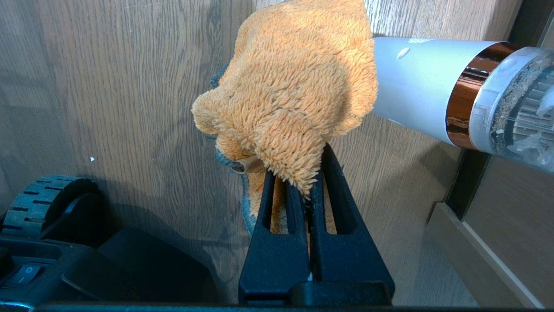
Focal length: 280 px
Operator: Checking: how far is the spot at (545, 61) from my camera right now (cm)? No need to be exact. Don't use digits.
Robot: Fifteen centimetres.
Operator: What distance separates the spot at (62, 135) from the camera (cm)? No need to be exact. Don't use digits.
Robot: Forty-four centimetres.
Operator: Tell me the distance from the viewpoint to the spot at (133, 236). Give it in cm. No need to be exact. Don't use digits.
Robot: Forty-three centimetres.
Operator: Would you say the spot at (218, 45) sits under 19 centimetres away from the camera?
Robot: No.
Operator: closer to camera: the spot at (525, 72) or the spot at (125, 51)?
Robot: The spot at (525, 72).
